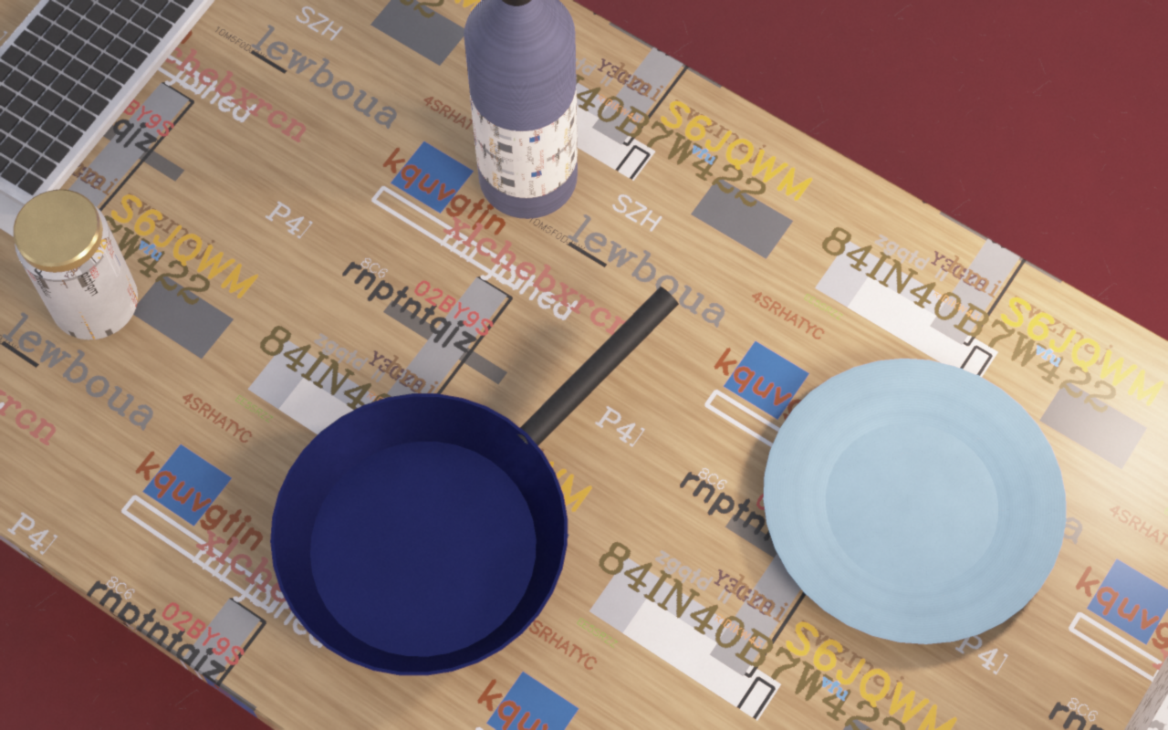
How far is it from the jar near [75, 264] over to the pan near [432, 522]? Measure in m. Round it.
0.4 metres
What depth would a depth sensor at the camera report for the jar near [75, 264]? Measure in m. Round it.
1.7 metres
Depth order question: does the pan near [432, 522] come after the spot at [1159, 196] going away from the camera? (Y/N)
N
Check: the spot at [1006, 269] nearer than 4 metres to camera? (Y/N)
Y
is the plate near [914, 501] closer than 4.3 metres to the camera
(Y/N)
Y
